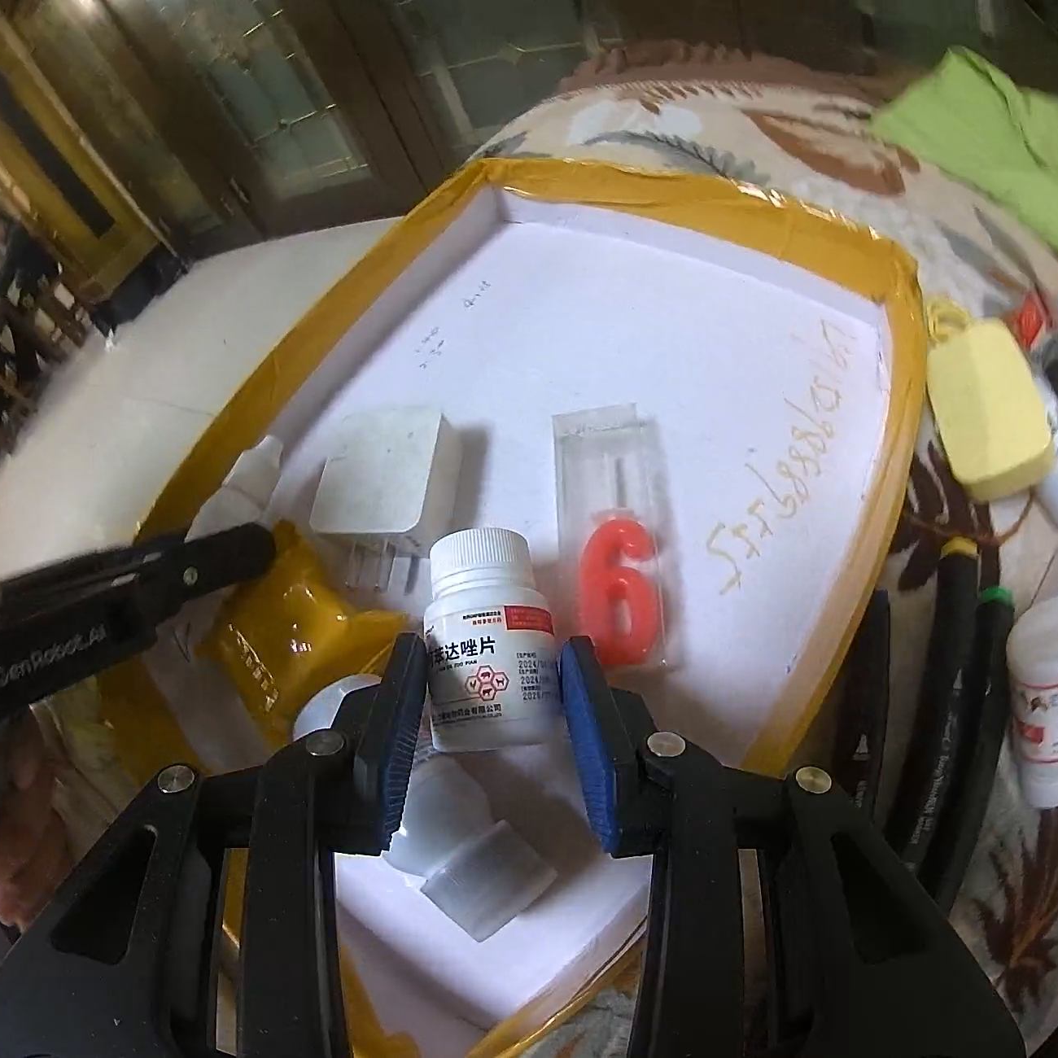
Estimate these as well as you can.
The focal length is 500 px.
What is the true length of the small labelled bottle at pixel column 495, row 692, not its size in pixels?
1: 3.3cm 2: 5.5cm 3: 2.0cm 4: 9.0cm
2
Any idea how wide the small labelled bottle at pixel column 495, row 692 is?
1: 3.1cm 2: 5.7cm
1
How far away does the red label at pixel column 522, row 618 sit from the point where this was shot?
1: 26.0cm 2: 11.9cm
2
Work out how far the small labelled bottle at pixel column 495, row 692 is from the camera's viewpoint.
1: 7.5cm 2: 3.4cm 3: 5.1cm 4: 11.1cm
4
